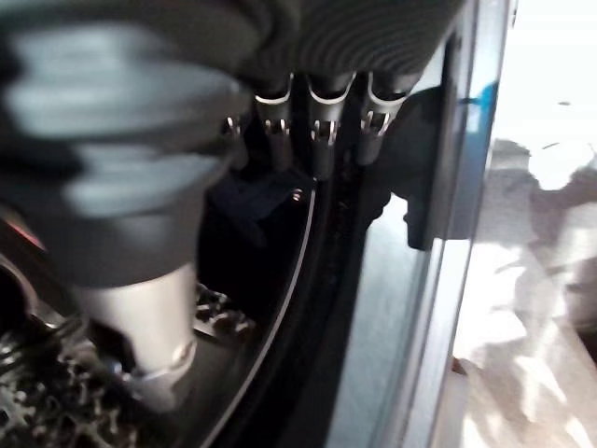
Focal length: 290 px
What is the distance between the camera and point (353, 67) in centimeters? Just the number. 6.5
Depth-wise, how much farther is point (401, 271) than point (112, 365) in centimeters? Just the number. 7.3
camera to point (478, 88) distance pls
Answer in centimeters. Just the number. 14.1
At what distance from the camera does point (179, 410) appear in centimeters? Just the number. 15.6
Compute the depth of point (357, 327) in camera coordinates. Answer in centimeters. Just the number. 15.2
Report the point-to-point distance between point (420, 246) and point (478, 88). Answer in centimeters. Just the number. 8.0
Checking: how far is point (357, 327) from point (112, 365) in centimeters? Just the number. 11.2
